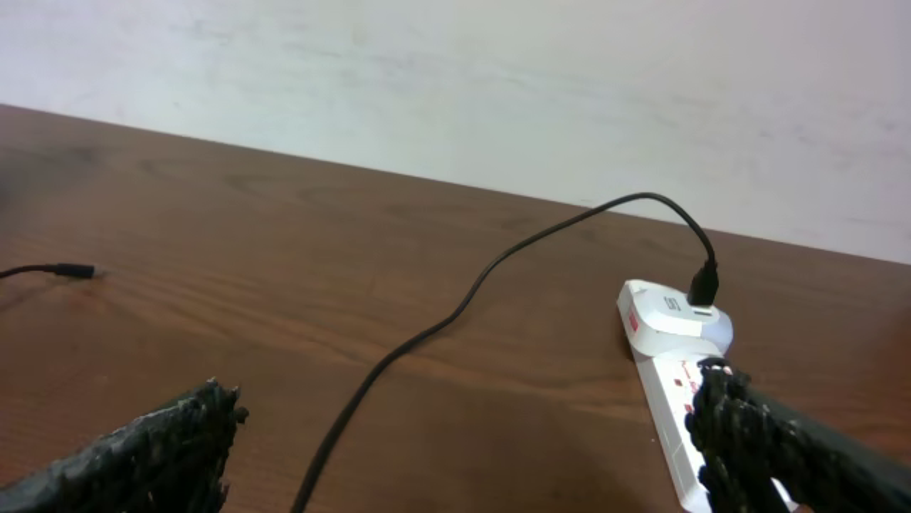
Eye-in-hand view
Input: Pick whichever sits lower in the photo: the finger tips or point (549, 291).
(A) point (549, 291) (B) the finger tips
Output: (B)
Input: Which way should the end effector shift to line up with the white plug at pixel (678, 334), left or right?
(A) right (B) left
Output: (A)
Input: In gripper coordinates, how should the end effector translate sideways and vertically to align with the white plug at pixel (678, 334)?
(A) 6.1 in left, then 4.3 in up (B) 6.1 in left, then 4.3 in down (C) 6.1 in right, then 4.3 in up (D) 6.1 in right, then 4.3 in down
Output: (D)
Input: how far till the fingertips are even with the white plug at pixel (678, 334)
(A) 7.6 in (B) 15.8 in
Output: (A)
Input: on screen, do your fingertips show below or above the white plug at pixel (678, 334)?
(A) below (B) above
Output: (A)
